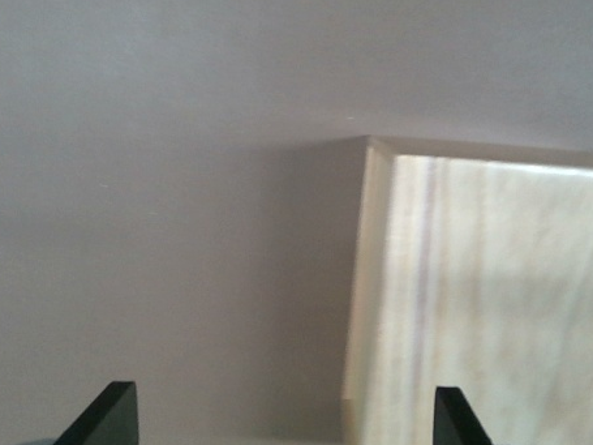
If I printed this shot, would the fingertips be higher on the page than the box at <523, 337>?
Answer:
No.
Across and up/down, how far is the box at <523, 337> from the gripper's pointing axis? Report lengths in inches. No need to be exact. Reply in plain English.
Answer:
To line the gripper up with the box at <523, 337> in its own frame, it should move 7 inches to the right and 2 inches down.
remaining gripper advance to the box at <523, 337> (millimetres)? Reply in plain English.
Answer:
Projected onto the approach axis, the distance from the fingertips to the box at <523, 337> comes to 245 millimetres.
